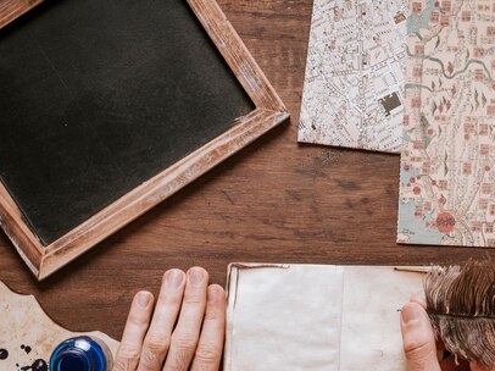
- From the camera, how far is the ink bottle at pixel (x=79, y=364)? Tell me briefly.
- The ink bottle at pixel (x=79, y=364) sits about 602 mm away.
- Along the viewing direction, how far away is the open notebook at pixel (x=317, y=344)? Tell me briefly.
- That's 632 mm.
